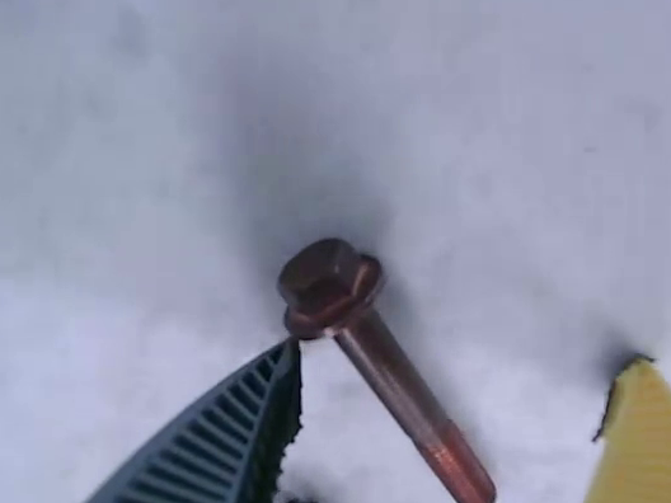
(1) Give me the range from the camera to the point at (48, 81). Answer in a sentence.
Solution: The photo places the point at (48, 81) at a depth of 10.7 centimetres.
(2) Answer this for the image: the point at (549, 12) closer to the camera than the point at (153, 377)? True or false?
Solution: true
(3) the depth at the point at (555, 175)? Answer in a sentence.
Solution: From the lens, the point at (555, 175) is about 10.3 centimetres away.
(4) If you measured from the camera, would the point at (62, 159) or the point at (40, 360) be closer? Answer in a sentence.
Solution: Of the point at (62, 159) and the point at (40, 360), nearest the camera position is the point at (62, 159).
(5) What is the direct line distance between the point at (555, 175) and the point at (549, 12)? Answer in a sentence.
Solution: The vector from the point at (555, 175) to the point at (549, 12) has a length of 2.7 centimetres.
